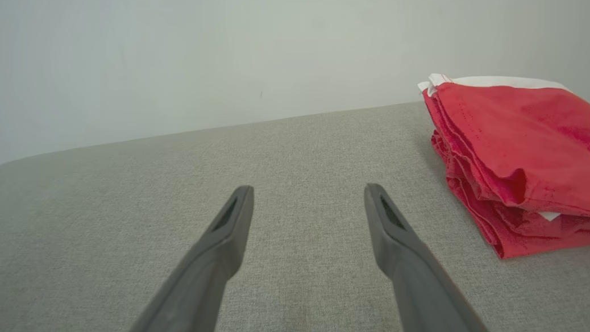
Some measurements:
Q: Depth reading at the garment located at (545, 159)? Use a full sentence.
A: Relative to the camera, the garment located at (545, 159) sits at a depth of 0.174 m.
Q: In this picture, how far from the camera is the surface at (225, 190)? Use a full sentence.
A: From the look of it, the surface at (225, 190) is 0.295 m from the camera.
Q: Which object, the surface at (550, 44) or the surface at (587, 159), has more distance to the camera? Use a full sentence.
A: From the camera's viewpoint, the farther of the surface at (550, 44) and the surface at (587, 159) is the surface at (550, 44).
